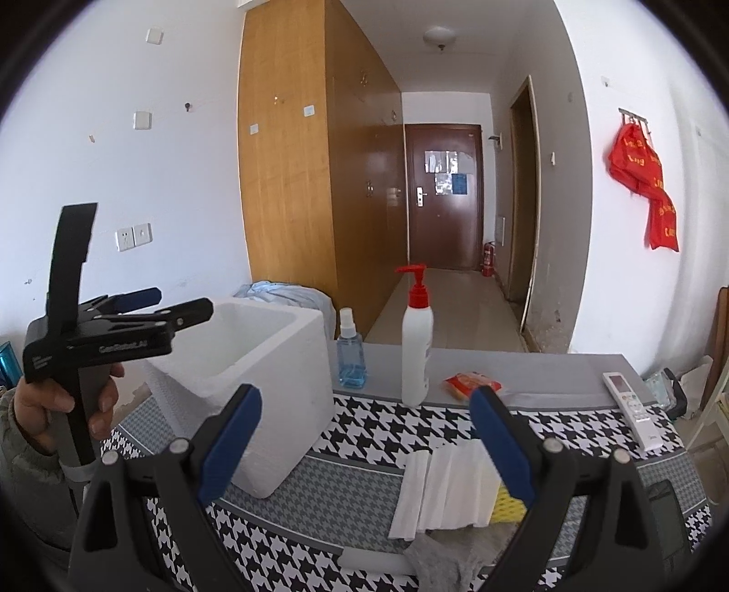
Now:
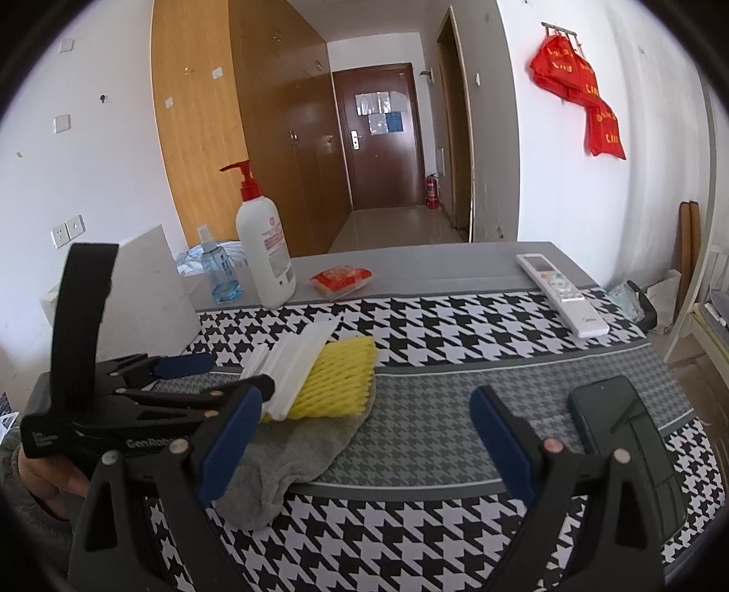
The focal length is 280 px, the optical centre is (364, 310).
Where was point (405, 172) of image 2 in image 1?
[464, 235]
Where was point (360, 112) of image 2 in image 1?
[428, 169]
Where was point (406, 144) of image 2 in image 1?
[468, 207]
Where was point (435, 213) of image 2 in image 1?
[488, 281]
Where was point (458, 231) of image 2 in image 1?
[510, 303]
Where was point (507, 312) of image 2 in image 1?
[598, 428]
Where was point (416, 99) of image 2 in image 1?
[482, 163]
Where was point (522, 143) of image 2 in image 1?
[593, 234]
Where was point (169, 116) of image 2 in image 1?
[252, 142]
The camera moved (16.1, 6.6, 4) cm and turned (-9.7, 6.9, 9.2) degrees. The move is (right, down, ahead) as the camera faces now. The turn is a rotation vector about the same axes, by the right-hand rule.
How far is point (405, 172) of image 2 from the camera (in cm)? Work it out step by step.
Match in image 1: (464, 235)
Lens distortion: too large to triangulate
Depth by eye ~ 336.5 cm
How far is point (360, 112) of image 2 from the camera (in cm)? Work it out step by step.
Match in image 1: (428, 169)
Lens distortion: too large to triangulate
Depth by eye ~ 294.3 cm
